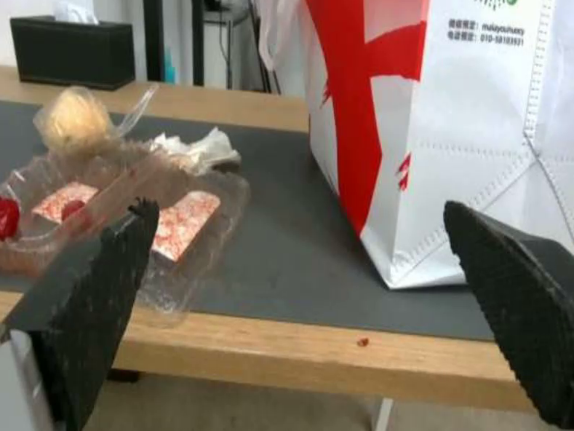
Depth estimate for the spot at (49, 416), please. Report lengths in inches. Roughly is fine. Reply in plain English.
The spot at (49, 416) has a depth from the camera of 3 in.
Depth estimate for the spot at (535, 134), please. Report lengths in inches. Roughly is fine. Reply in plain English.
The spot at (535, 134) has a depth from the camera of 11 in.
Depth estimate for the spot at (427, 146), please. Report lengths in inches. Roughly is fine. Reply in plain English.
The spot at (427, 146) has a depth from the camera of 11 in.
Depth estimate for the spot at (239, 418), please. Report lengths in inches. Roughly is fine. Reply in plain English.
The spot at (239, 418) has a depth from the camera of 44 in.
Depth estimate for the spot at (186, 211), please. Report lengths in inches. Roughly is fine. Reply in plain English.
The spot at (186, 211) has a depth from the camera of 14 in.
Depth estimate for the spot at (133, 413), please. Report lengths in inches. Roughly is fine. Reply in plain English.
The spot at (133, 413) has a depth from the camera of 43 in.
